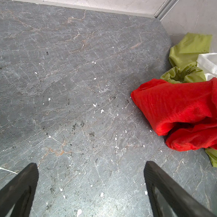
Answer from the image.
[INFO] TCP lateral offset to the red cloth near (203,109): 215 millimeters right.
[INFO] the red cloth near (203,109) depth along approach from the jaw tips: 142 millimeters.
